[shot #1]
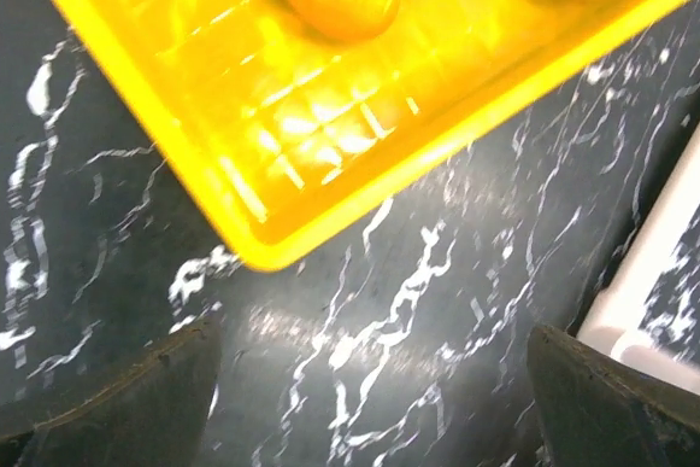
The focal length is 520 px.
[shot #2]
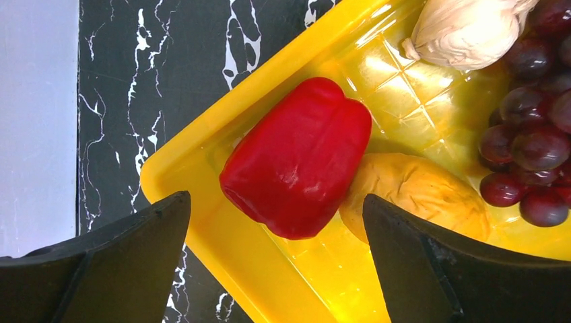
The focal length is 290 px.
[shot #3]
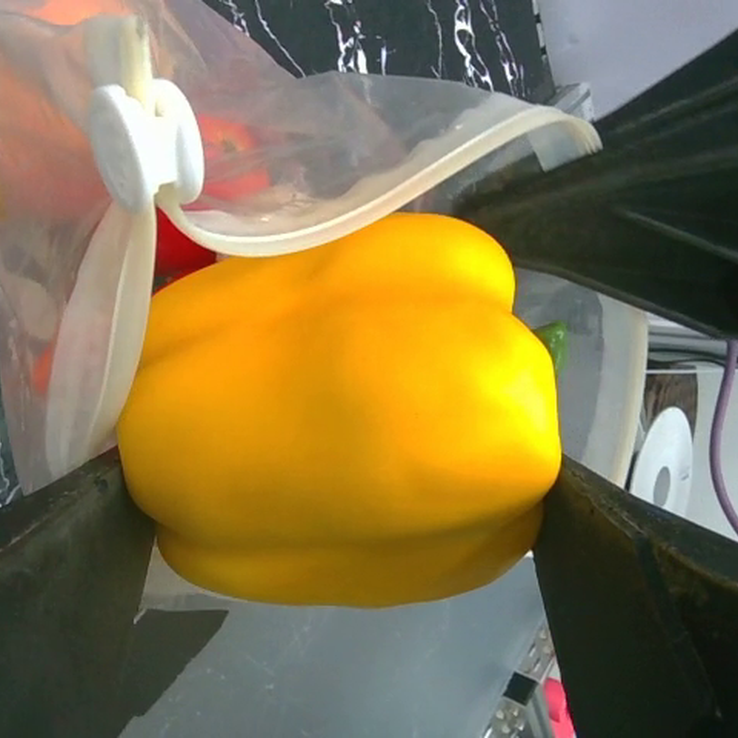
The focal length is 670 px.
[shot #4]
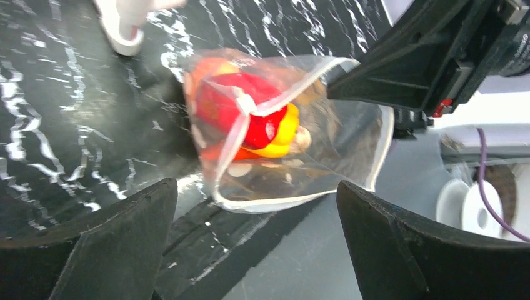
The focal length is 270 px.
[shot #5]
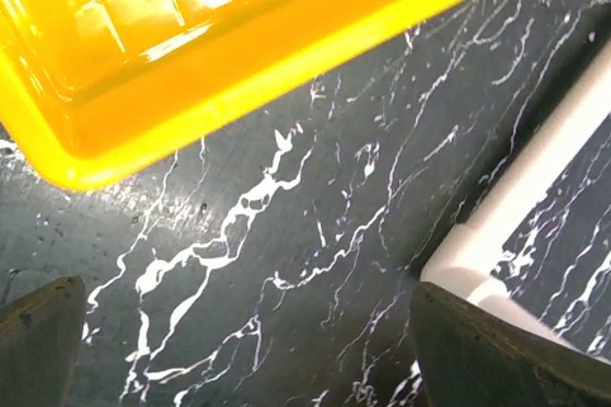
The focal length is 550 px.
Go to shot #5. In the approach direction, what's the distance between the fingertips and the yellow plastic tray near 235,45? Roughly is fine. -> 11 centimeters
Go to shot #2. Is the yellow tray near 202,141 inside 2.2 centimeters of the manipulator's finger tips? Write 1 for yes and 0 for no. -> 0
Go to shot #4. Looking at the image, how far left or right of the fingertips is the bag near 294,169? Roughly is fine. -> right: 4 centimeters
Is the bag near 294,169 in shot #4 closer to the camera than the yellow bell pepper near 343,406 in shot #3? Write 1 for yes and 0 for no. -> 0
